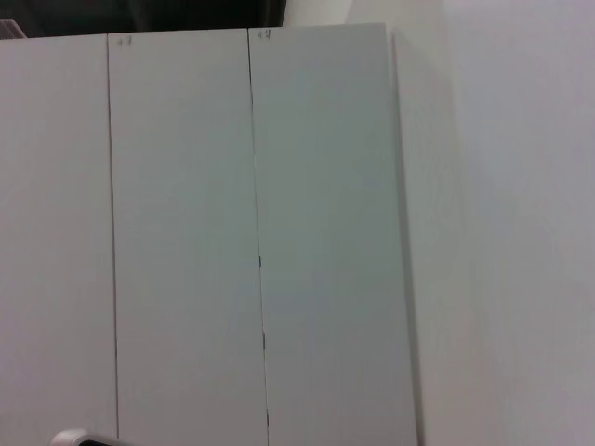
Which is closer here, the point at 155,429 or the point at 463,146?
the point at 463,146

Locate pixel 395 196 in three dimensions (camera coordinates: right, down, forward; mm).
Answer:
(227, -72, 1395)

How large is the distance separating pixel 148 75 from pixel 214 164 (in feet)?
0.914

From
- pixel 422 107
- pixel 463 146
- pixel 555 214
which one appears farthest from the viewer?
pixel 422 107

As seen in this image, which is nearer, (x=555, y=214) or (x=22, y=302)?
(x=555, y=214)

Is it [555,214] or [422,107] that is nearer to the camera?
[555,214]

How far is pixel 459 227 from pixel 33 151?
40.48 inches

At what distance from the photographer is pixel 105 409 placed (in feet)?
4.512

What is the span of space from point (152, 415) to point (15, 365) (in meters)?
0.351

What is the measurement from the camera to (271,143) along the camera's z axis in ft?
4.615

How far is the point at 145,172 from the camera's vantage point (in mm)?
1395

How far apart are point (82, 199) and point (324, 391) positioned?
0.753 metres

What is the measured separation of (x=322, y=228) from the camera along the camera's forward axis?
54.61 inches

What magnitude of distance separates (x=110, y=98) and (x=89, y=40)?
15.6 cm

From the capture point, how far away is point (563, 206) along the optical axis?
0.699 metres

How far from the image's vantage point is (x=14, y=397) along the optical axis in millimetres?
1371

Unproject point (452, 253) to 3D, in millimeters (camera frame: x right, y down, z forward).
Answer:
(279, 52, 1061)

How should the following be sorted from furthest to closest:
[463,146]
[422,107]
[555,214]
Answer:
[422,107]
[463,146]
[555,214]

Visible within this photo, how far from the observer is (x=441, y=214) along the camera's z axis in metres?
1.117

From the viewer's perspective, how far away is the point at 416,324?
1.297m

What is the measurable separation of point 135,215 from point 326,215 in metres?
0.471

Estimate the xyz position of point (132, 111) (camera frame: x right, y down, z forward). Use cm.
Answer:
(-42.6, -28.5, 140.7)

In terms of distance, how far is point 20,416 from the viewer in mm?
1371
